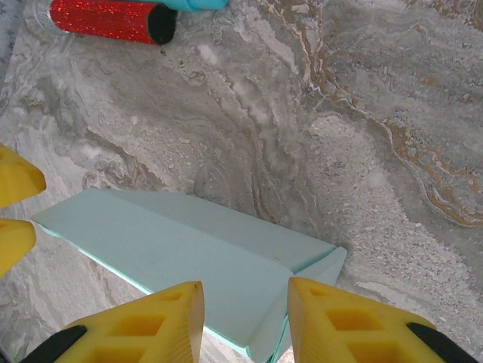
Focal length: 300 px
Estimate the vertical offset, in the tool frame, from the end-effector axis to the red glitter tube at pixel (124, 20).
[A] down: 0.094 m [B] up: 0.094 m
B
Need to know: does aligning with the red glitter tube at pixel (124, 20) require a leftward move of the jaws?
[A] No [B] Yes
B
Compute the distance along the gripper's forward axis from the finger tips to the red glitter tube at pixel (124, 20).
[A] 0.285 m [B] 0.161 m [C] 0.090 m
A
